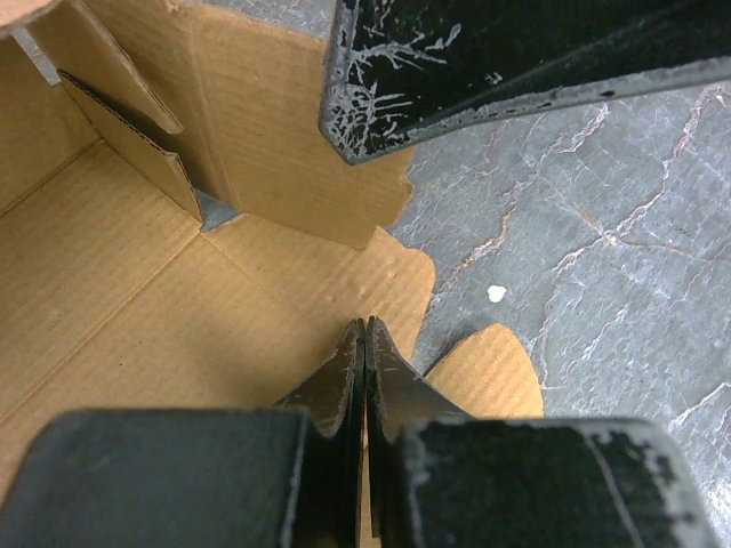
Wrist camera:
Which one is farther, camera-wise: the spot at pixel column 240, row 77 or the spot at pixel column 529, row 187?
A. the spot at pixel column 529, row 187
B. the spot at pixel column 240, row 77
A
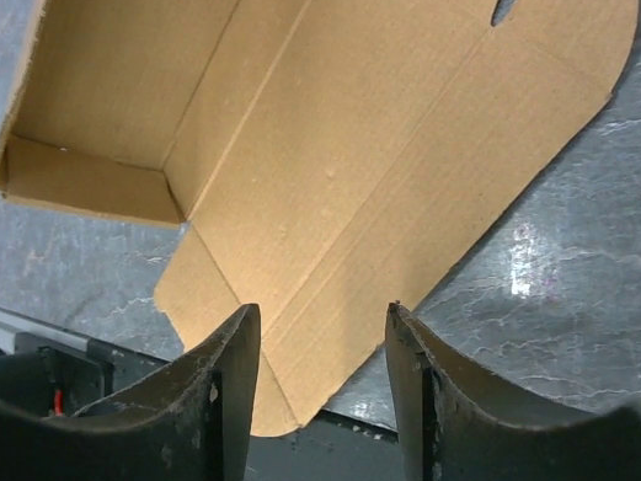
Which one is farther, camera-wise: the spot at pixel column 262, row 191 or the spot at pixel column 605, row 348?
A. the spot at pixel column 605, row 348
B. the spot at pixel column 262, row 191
B
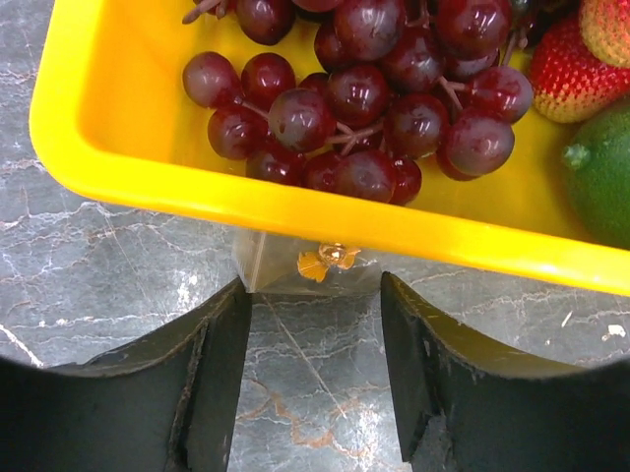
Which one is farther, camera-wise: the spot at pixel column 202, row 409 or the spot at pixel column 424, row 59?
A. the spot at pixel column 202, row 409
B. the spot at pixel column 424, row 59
B
